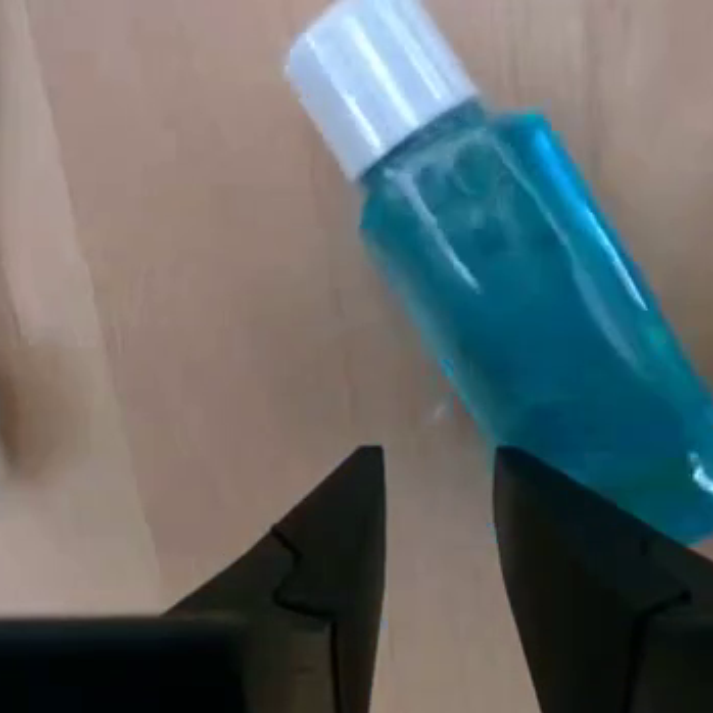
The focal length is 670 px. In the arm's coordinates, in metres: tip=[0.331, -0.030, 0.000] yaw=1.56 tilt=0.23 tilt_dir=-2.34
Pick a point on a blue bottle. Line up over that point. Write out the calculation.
Blue bottle: at (530, 307)
Going straight down, the gripper lands at: (455, 447)
Error right in the image ~ 0.012 m
Error up in the image ~ 0.028 m
Image right, in the arm's axes = (cos(yaw), sin(yaw)) = (cos(1.56), sin(1.56)) = (0.011, 1.000)
Image up, in the arm's axes = (-sin(yaw), cos(yaw)) = (-1.000, 0.011)
Move = error right * image right + error up * image up = 0.012 * (0.011, 1.000) + 0.028 * (-1.000, 0.011) = (-0.028, 0.012) m
Target = tip + move = (0.331, -0.030) + (-0.028, 0.012) = (0.303, -0.018) m
Length of the move = sqrt((-0.028)**2 + 0.012**2) = 0.030 m
Lined up before moving (within 0.02 m)? 0.030 >= 0.02, so no
